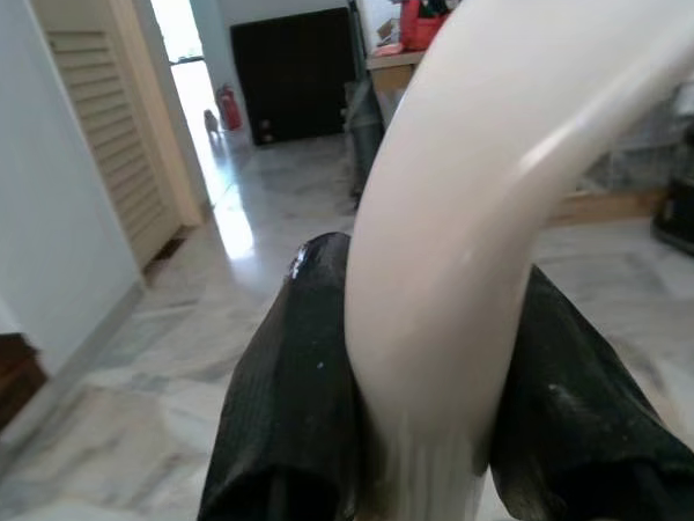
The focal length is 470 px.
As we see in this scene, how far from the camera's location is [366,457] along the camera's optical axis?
0.064 metres

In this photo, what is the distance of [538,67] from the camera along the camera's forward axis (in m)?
0.068

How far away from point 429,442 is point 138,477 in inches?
43.97

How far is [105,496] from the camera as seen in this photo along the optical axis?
0.961 meters

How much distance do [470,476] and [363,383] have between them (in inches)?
0.92

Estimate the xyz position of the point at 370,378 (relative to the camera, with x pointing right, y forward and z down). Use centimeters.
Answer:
(0.3, 6.0, 1.5)

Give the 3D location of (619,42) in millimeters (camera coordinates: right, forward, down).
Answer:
(38, 65, -30)

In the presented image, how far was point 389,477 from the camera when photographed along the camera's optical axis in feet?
0.213

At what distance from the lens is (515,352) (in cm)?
6.5

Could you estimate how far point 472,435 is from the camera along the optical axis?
63 mm

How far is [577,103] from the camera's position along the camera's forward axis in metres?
0.067

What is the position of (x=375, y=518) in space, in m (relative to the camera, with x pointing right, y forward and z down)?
(0.004, 0.068, 0.038)

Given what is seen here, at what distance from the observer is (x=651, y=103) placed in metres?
0.071

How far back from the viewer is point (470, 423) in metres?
0.061

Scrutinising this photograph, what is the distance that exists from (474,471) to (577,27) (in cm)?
6.5
